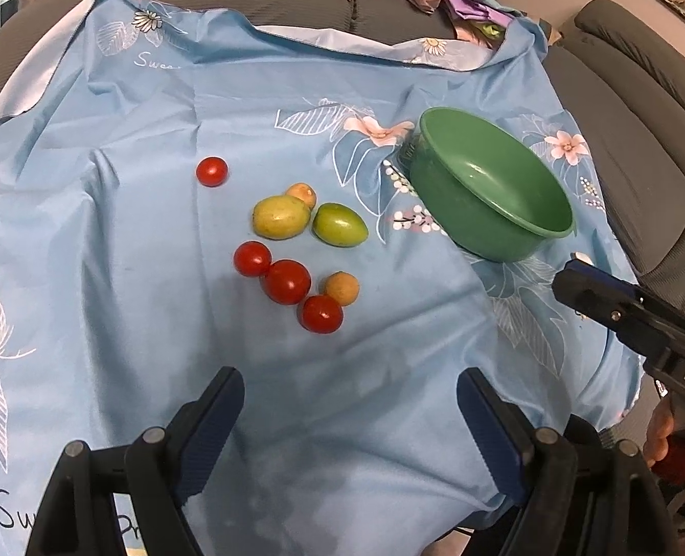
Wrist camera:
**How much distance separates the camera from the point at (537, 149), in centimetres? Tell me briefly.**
Looks like 57.4 cm.

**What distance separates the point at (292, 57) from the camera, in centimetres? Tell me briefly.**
Somewhere near 47.2 cm.

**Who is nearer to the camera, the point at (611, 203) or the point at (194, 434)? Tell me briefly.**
The point at (194, 434), it seems.

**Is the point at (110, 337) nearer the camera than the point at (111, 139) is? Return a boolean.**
True

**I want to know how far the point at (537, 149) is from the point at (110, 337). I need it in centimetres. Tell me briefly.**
Somewhere around 79.8 cm.

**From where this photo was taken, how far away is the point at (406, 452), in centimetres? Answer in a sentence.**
I'd estimate 17.6 cm.

